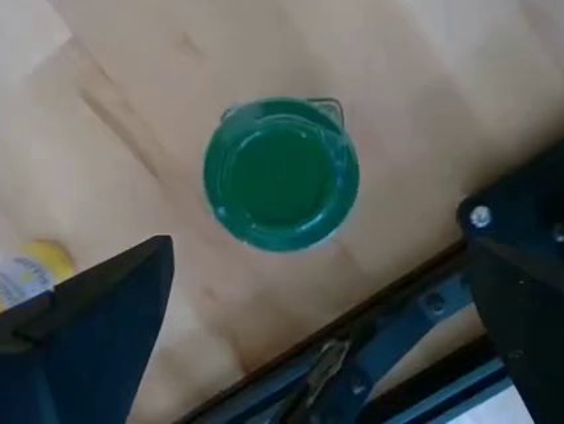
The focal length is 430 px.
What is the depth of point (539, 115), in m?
0.218
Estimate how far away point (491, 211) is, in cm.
20.5
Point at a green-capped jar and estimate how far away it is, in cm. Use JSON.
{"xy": [280, 175], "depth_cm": 12.3}
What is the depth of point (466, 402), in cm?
23.0
